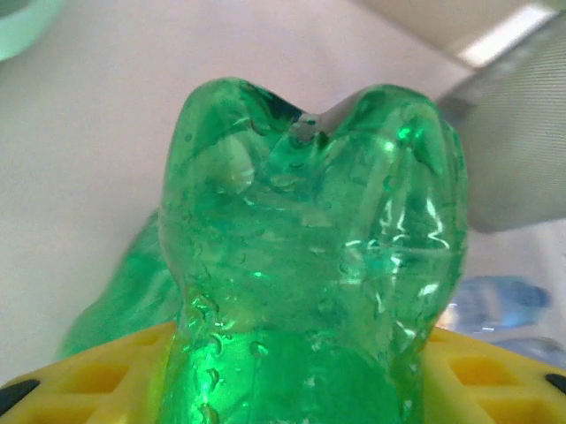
The spot at pixel (459,323) appears at a camera distance of 36.3 centimeters.
Of the spot at pixel (259,170) and the spot at pixel (336,79), the lower depth value goes to the spot at pixel (259,170).
Relative to the spot at pixel (49,401), the spot at pixel (36,179) is further back by 17.6 centimeters.
Between the spot at pixel (96,120) and the spot at pixel (351,356), the one that lies farther from the camera is the spot at pixel (96,120).
